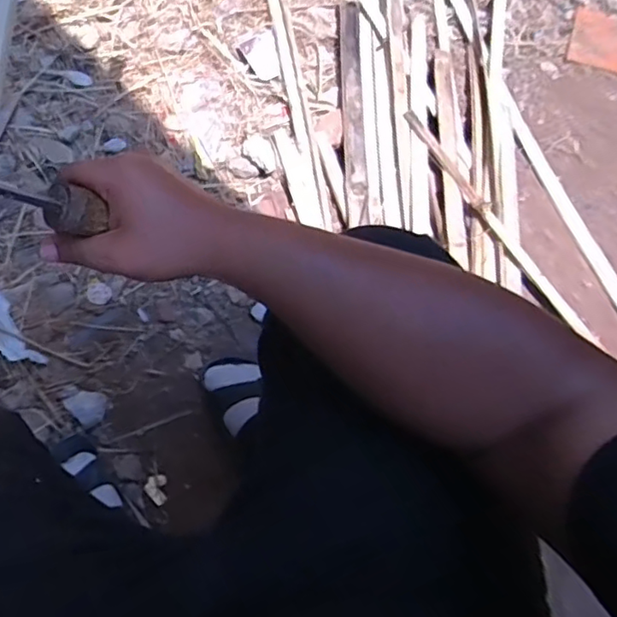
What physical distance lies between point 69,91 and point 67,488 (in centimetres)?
73.9

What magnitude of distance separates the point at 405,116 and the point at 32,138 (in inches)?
24.91

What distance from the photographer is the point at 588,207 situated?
1.09m

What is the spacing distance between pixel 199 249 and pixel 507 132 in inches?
34.43

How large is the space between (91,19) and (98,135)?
257 mm

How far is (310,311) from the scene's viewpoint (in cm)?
37.6

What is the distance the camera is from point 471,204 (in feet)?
3.29

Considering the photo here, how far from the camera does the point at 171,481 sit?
0.80 meters

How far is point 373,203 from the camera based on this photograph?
3.232ft

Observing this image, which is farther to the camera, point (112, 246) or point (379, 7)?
point (379, 7)

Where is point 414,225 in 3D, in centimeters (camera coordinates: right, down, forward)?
(16.2, -14.0, 99.3)

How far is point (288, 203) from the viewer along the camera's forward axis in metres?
0.94

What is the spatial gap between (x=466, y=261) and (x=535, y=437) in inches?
25.81

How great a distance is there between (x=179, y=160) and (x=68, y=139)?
19.0cm

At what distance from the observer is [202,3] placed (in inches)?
41.63

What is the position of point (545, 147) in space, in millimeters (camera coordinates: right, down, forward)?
(402, -289, 1102)

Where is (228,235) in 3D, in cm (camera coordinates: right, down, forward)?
(-5.3, -4.8, 37.4)

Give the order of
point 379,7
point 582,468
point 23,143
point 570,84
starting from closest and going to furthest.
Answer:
point 582,468
point 23,143
point 379,7
point 570,84

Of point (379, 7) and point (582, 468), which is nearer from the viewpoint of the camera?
point (582, 468)

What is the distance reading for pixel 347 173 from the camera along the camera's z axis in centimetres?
97.3

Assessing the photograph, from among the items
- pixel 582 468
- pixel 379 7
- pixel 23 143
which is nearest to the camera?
pixel 582 468

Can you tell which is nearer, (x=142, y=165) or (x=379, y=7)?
(x=142, y=165)

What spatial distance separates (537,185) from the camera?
3.534 ft
